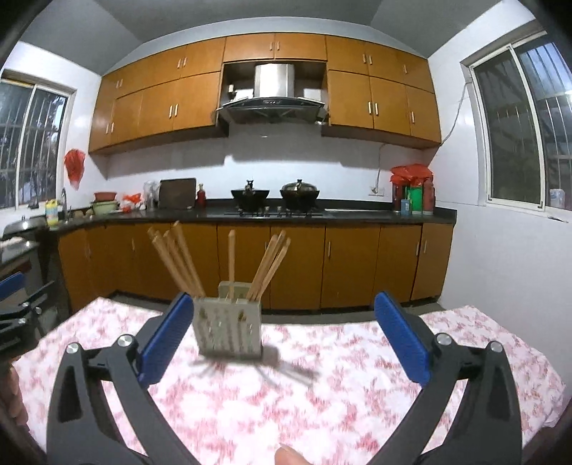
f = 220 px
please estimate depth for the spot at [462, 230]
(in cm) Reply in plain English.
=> Relative to the camera, the spot at [462, 230] sits at a depth of 139.3 cm.
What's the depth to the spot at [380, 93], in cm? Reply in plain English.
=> The distance from the camera to the spot at [380, 93] is 150.8 cm.
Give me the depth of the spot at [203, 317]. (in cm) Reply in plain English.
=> The distance from the camera to the spot at [203, 317] is 35.6 cm.
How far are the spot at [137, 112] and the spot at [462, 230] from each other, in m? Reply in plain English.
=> The 3D distance between the spot at [137, 112] and the spot at [462, 230] comes to 3.123 m.
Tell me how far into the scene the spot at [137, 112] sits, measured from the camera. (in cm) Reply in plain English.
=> Relative to the camera, the spot at [137, 112] sits at a depth of 153.0 cm.
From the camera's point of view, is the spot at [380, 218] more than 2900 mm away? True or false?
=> False.
